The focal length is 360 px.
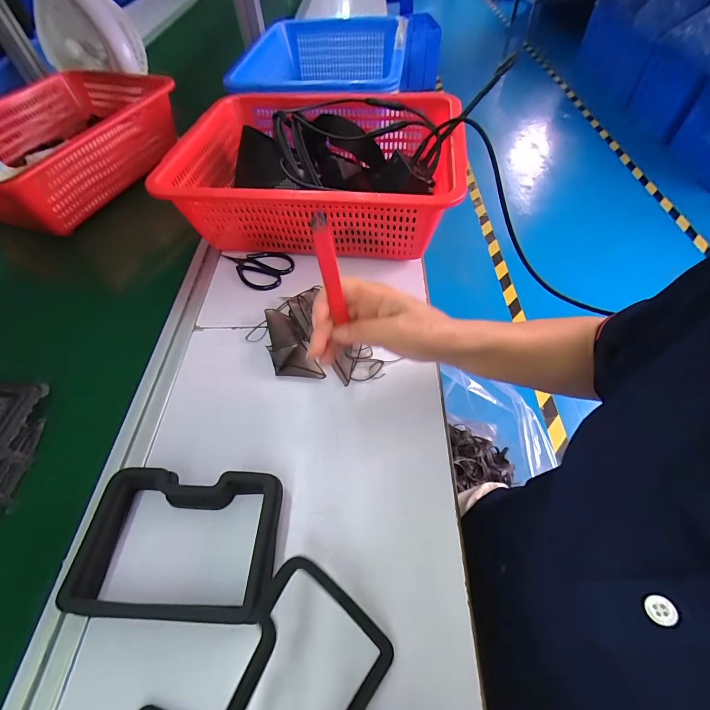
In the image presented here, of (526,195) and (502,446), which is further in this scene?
(526,195)

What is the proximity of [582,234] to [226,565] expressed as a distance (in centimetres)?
206.6

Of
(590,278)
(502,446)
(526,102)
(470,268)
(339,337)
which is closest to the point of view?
(339,337)

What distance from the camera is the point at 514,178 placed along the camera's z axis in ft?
6.043

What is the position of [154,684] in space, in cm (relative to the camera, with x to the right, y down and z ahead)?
(-14.4, 23.7, 25.6)

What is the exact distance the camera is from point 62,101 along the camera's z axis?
795 millimetres

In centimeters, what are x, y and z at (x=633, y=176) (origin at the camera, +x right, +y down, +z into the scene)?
(140.9, -90.5, 179.9)

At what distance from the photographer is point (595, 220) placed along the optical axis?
5.848 feet

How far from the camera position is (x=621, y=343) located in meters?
0.275

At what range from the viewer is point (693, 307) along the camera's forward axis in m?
0.226

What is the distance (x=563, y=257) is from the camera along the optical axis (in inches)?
69.71

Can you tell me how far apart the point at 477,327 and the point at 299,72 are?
0.845m

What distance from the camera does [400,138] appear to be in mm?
579

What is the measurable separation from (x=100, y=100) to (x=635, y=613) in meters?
1.102

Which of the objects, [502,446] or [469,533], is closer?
[469,533]

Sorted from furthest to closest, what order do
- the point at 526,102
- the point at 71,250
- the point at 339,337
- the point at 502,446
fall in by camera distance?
the point at 526,102
the point at 502,446
the point at 71,250
the point at 339,337

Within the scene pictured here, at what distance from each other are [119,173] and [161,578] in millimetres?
674

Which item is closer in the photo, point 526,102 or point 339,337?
point 339,337

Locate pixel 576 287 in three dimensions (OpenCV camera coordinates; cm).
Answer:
(107.4, -32.9, 172.6)

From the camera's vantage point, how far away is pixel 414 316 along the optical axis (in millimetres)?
288

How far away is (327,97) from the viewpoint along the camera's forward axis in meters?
0.551

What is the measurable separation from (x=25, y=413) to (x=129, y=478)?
170 mm
